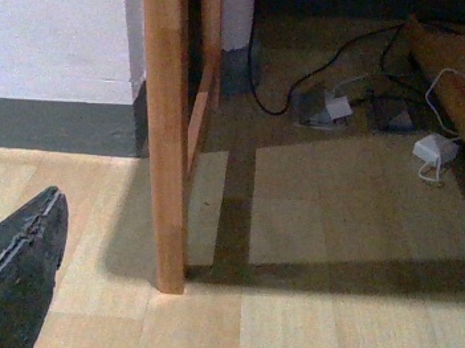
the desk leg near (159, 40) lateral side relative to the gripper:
Left
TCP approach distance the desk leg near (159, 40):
36.8 cm
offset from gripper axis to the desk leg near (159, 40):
Left by 7.1 cm and down by 12.5 cm
